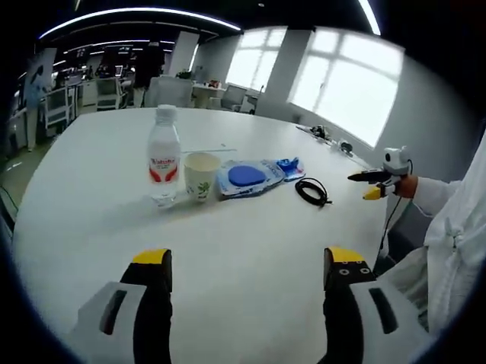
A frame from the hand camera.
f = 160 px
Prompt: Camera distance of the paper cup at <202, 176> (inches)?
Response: 10.5 in

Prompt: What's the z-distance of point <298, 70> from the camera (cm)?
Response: 225.0 cm

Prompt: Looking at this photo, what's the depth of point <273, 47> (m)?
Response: 2.526 m

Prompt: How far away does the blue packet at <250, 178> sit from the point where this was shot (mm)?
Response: 409 mm

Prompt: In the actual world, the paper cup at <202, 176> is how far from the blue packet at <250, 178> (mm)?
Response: 167 mm

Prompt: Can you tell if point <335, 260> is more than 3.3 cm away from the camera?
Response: yes

